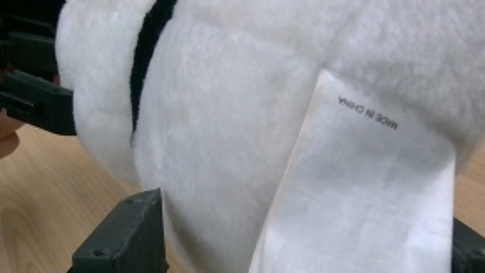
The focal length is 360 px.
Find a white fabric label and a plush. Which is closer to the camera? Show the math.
White fabric label: pixel (365, 243), depth ~ 6.6 cm
Plush: pixel (239, 118), depth ~ 10.0 cm
Comparison: 6.6 < 10.0
Closer to the camera: white fabric label
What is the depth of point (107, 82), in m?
0.148
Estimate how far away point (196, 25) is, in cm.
10.9
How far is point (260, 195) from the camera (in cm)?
10.0
